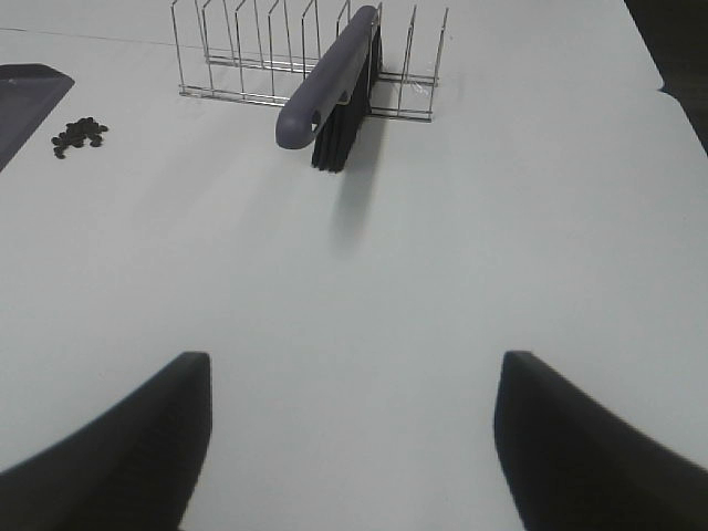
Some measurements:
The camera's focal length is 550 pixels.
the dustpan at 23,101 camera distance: 63.0 centimetres
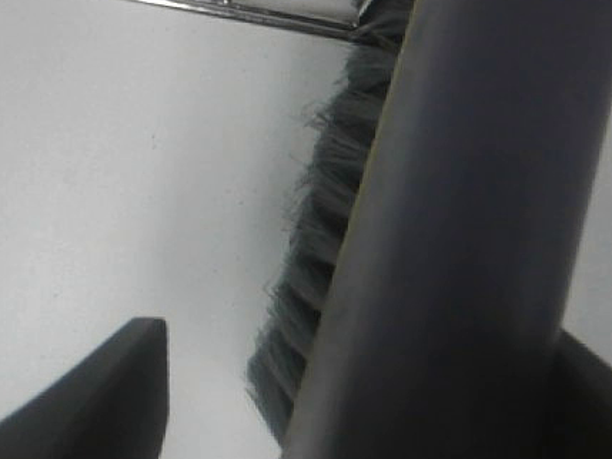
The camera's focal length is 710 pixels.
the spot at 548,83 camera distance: 9.7 centimetres
